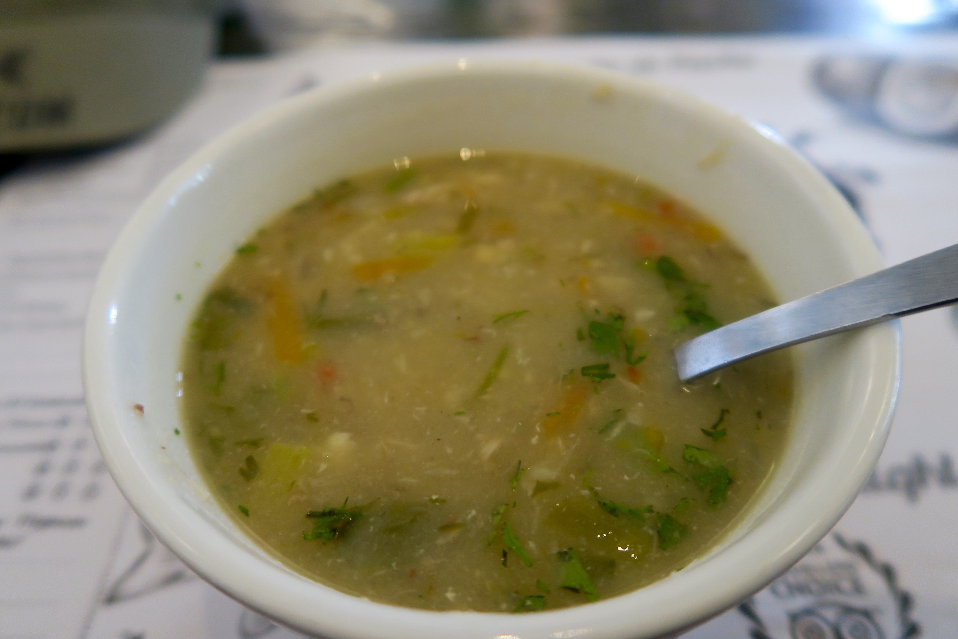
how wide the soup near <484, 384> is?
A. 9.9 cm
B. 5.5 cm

A

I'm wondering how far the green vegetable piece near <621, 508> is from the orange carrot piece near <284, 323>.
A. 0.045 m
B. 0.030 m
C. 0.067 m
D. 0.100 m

C

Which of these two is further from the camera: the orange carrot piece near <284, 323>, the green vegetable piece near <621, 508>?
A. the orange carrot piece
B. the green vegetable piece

A

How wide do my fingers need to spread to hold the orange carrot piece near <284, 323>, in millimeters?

6 mm.

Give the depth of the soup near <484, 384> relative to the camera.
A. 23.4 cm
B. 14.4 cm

B

